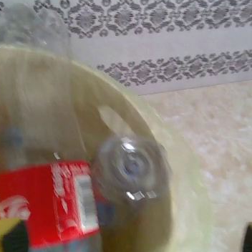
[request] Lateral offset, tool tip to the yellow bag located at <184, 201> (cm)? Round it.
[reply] Approximately 3 centimetres to the right.
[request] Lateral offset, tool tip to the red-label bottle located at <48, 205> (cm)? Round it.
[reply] Approximately 5 centimetres to the left.
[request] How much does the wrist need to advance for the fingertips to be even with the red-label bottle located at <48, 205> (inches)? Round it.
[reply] Around 2 inches to go.
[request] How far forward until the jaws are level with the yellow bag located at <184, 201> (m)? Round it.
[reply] Still 0.08 metres.
